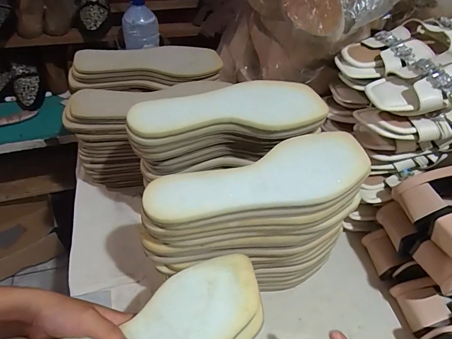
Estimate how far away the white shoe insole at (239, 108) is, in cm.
39.0
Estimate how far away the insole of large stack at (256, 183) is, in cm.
32.5
